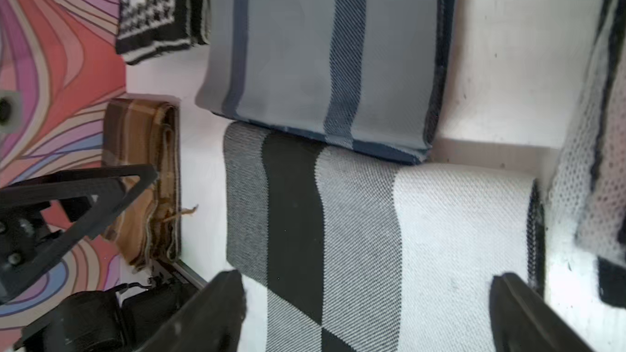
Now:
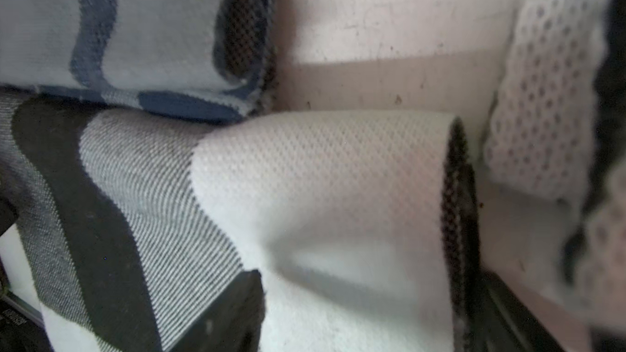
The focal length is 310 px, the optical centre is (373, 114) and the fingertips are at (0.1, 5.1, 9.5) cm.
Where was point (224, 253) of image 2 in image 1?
[391, 235]
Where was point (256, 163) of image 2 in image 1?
[432, 185]
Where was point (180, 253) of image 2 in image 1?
[357, 234]
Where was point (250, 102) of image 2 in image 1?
[425, 156]
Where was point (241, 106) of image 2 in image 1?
[420, 156]
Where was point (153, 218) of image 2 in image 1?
[349, 210]
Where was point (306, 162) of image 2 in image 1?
[460, 188]
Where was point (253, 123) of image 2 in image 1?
[427, 166]
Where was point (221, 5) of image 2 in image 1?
[427, 112]
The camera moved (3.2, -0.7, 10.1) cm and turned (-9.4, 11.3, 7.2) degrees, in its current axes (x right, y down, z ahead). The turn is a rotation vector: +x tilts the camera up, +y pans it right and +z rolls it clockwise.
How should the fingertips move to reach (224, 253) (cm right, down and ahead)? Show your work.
Match in image 1: (391, 235)
Lens distortion: small
Corrected for the turn = (391, 235) rotated by (9.4, -11.3, -7.2) degrees = (342, 181)
Parallax in x = 342 - 224 = 118 px
Pixels from centre = 342 - 373 = -31 px
Depth = (focal length * move right - pixels from centre * move ahead) / parallax = (310 * 3.2 - (-31) * 10.1) / 118 = (992 - (-313.1)) / 118 = 1305.1 / 118 = 11.1 cm
Right of the camera: about -5.3 cm
Down from the camera: about 4.6 cm
Offset = (right, down, depth) - fingertips = (-5.3, 4.6, 11.1) - (0.1, 5.1, 9.5) = (-5.4, -0.5, 1.6) cm
Between the fingers? no
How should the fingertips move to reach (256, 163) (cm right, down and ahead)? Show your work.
Match in image 1: (432, 185)
Lens distortion: small
Corrected for the turn = (432, 185) rotated by (9.4, -11.3, -7.2) degrees = (375, 128)
Parallax in x = 375 - 256 = 119 px
Pixels from centre = 375 - 373 = 2 px
Depth = (focal length * move right - pixels from centre * move ahead) / parallax = (310 * 3.2 - 2 * 10.1) / 119 = (992 - 20.2) / 119 = 971.8 / 119 = 8.2 cm
Right of the camera = (x - centre x) * depth / focal length = (256 - 373) * 8.2 / 310 = -3.1 cm
Down from the camera = (y - centre y) * depth / focal length = (163 - 114) * 8.2 / 310 = 1.3 cm
Offset = (right, down, depth) - fingertips = (-3.1, 1.3, 8.2) - (0.1, 5.1, 9.5) = (-3.2, -3.8, -1.3) cm
Between the fingers? no
